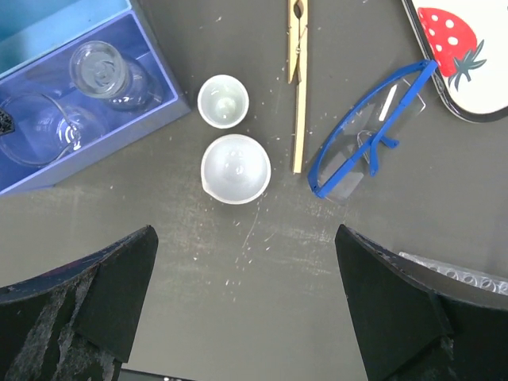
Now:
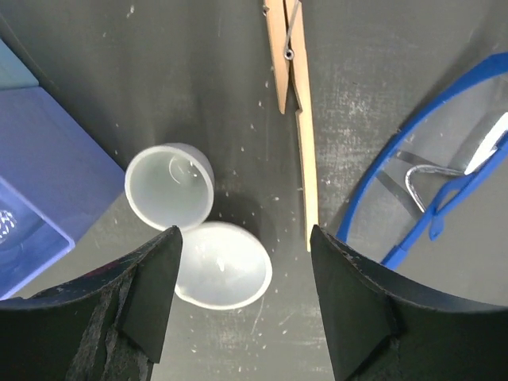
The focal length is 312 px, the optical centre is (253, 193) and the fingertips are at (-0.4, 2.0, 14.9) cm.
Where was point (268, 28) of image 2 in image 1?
[289, 38]
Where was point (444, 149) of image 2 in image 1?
[379, 122]
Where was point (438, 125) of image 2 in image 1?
[375, 107]
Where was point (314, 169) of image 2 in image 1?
[304, 123]
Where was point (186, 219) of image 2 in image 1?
[226, 122]
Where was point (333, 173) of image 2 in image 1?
[314, 127]
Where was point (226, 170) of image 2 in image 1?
[251, 115]
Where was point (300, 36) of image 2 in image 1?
[305, 43]
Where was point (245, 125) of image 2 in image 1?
[267, 89]
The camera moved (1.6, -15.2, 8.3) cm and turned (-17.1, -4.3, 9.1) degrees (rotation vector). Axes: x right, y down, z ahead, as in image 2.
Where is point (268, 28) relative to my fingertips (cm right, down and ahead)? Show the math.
In image 1: (289, 38)
Lens distortion: small
Without the rotation = (289, 38) rotated by (17.1, 4.3, -9.1) degrees = (285, -113)
Parallax in y = -113 - 28 = -141 px
Pixels from centre = -113 - 193 = -306 px
Depth = (focal length × move down - pixels from centre × move ahead) / parallax = (312 × (-15.2) - (-306) × 8.3) / (-141) = (-4742.4 - (-2539.8)) / (-141) = -2202.6 / (-141) = 15.6 cm
Right of the camera = (x - centre x) × depth / focal length = (268 - 253) × 15.6 / 312 = 0.8 cm
Down from the camera = (y - centre y) × depth / focal length = (28 - 193) × 15.6 / 312 = -8.2 cm
Offset = (right, down, depth) - fingertips = (0.8, -8.2, 15.6) - (-0.4, 2.0, 14.9) = (1.2, -10.2, 0.7) cm
Between the fingers? no
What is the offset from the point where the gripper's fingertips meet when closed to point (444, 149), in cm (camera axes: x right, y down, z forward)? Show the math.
In image 1: (379, 122)
Lens distortion: small
Without the rotation = (379, 122) rotated by (17.1, 4.3, -9.1) degrees = (404, -17)
Parallax in y = -17 - 149 = -166 px
Pixels from centre = -17 - 193 = -210 px
Depth = (focal length × move down - pixels from centre × move ahead) / parallax = (312 × (-15.2) - (-210) × 8.3) / (-166) = (-4742.4 - (-1743)) / (-166) = -2999.4 / (-166) = 18.1 cm
Right of the camera = (x - centre x) × depth / focal length = (444 - 253) × 18.1 / 312 = 11.1 cm
Down from the camera = (y - centre y) × depth / focal length = (149 - 193) × 18.1 / 312 = -2.6 cm
Offset = (right, down, depth) - fingertips = (11.1, -2.6, 18.1) - (-0.4, 2.0, 14.9) = (11.5, -4.6, 3.2) cm
Between the fingers? no
